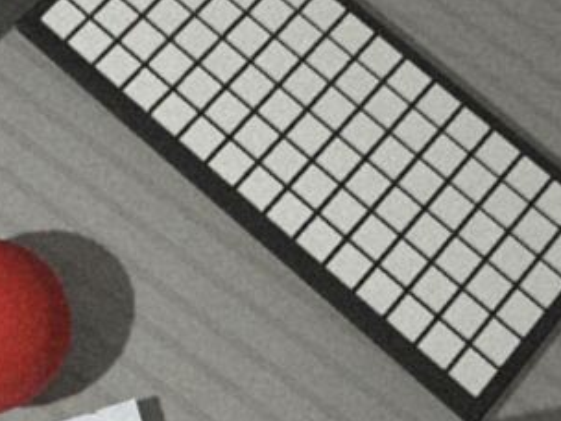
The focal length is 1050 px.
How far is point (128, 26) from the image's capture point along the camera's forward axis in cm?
53.0

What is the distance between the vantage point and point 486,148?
1.773 ft

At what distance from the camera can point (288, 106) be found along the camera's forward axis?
53.0 centimetres

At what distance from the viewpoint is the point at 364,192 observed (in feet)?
1.722

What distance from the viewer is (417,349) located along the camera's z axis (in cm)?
51.2

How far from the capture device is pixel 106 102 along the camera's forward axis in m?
0.523

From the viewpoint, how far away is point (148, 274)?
0.515 meters
